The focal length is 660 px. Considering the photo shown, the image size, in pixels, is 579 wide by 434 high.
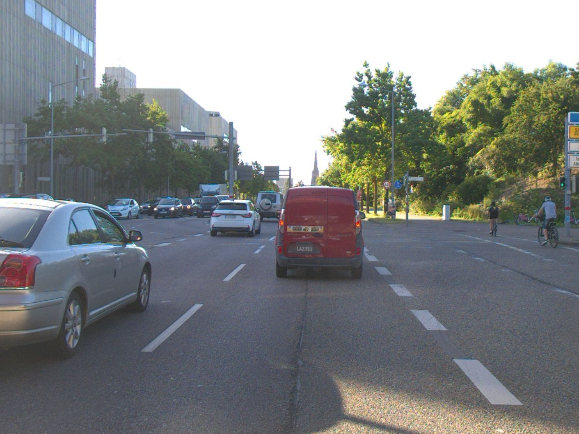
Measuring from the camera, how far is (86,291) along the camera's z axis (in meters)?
6.69

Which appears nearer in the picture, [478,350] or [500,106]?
[478,350]

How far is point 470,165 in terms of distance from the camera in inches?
2622

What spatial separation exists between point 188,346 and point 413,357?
229 centimetres

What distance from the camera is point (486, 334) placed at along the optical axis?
25.0 ft

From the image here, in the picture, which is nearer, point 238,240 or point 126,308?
point 126,308

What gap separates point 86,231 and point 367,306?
4.27 metres

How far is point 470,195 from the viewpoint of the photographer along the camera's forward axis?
5903cm

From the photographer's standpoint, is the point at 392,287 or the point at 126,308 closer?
the point at 126,308

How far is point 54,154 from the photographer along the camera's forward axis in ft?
195

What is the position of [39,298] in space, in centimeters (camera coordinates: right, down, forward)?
(-209, 65, 570)

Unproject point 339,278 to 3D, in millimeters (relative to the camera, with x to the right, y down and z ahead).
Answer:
(963, 1135, 12839)

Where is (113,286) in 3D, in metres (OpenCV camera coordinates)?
(-1.99, 0.74, 7.64)

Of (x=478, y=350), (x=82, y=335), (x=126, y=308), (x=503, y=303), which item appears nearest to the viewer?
(x=478, y=350)

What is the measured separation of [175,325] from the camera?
811 centimetres

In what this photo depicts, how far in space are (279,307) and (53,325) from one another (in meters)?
4.01

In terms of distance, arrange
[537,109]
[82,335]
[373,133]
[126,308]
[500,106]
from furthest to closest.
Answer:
[500,106], [373,133], [537,109], [126,308], [82,335]

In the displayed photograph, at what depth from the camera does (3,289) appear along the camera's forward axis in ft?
17.4

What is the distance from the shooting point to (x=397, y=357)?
653 cm

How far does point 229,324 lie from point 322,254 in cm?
446

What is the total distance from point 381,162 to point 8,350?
51.5 m

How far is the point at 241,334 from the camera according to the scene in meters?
7.58

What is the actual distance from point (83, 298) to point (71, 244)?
2.39ft
